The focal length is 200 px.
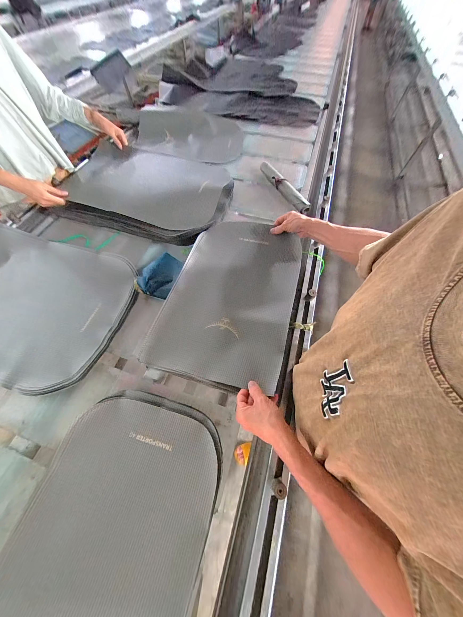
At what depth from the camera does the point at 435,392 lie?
150 millimetres

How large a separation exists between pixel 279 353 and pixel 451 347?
0.338 metres

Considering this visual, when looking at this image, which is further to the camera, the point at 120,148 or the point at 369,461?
the point at 120,148

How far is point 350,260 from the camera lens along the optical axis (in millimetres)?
496

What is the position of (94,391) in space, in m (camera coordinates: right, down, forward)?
(-0.337, 0.204, 0.492)

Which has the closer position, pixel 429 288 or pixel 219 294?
pixel 429 288

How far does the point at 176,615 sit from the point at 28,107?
1479mm

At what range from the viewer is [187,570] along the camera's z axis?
34.2cm

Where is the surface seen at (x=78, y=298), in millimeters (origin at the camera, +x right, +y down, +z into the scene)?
(-469, -30, 614)

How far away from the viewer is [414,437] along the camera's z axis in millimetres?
157

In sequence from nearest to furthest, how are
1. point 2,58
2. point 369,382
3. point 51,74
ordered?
point 369,382 < point 2,58 < point 51,74

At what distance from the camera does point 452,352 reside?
148 mm

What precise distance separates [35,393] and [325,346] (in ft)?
2.136

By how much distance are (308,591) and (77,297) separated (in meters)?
1.439

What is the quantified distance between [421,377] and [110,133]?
1.304m

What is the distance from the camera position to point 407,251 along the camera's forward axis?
0.242 meters

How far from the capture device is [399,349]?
0.611ft

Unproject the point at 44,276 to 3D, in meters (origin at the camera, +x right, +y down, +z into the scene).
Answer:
(-0.615, -0.105, 0.656)

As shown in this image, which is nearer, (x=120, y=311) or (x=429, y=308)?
(x=429, y=308)

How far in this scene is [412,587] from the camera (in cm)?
21.0

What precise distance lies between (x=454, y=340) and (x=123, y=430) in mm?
556

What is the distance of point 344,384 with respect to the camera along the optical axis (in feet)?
0.826

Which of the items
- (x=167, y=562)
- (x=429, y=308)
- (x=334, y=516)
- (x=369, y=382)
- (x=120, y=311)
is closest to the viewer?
(x=429, y=308)
